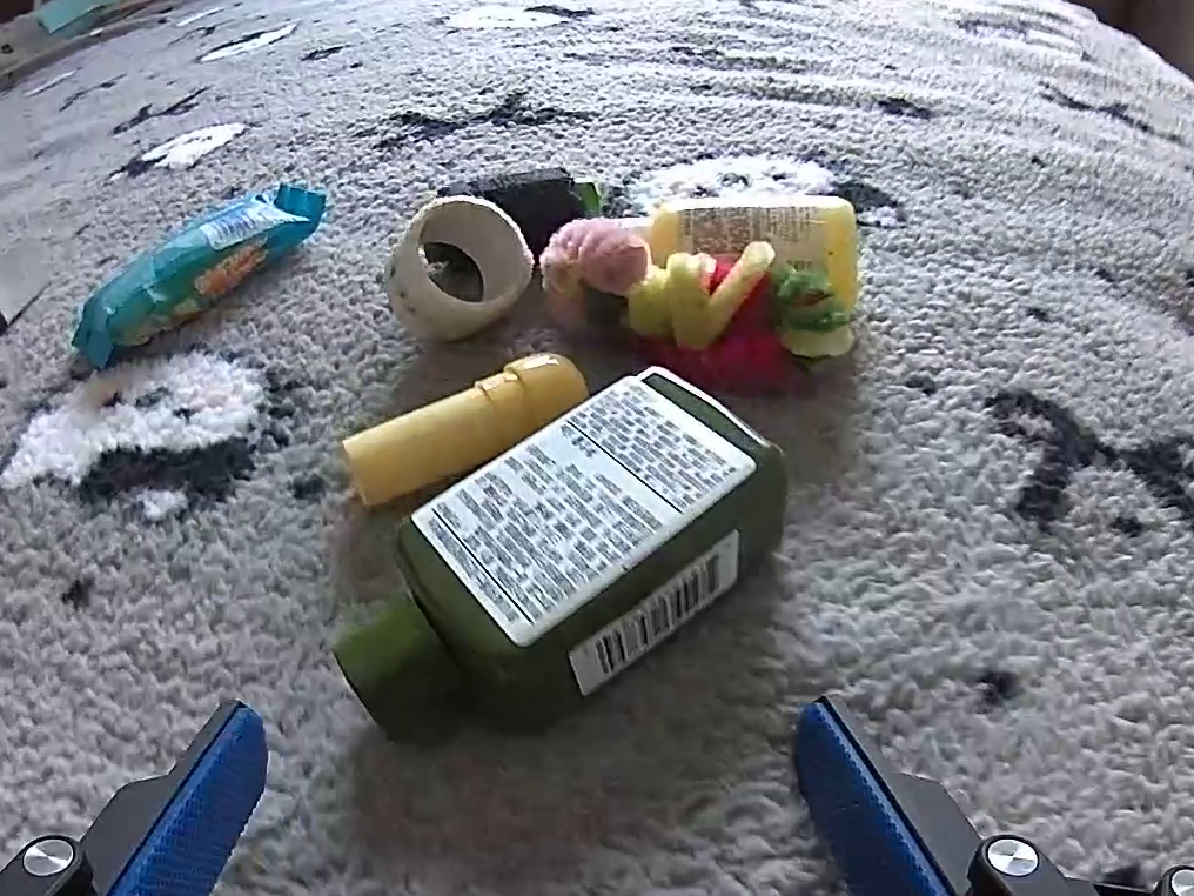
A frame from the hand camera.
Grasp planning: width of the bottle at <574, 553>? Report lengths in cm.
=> 4
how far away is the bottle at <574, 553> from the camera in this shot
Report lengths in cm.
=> 11
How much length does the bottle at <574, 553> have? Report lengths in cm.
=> 8
